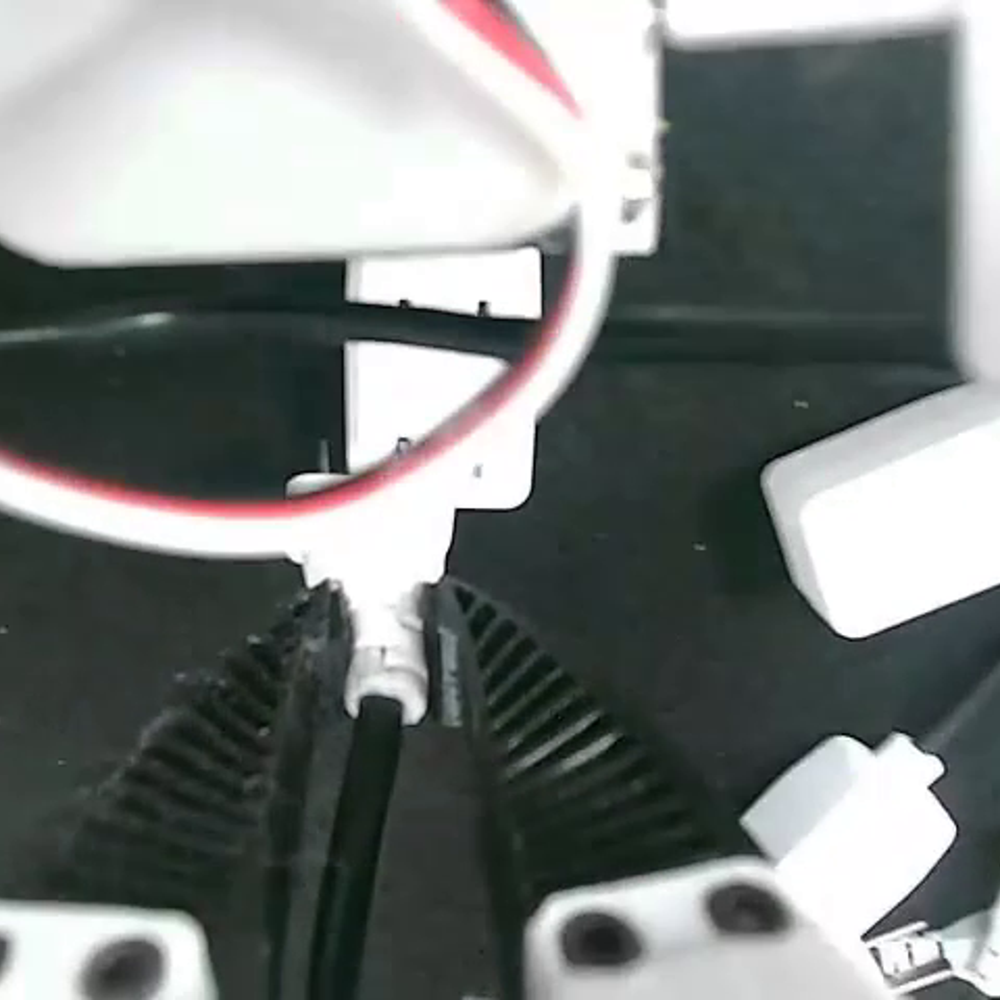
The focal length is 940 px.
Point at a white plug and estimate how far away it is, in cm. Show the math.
Position in the image: (961, 490)
Edge pixels: (919, 400), (994, 585)
Size in pixels = sqrt((994 - 919)^2 + (585 - 400)^2) = 200 px
Physical size: about 3.4 cm
Depth = focal length * physical size / size in pixels = 940 * 3.4 / 200 = 16.0 cm
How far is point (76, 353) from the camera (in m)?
0.16
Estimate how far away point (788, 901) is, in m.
0.08
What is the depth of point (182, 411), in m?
0.17
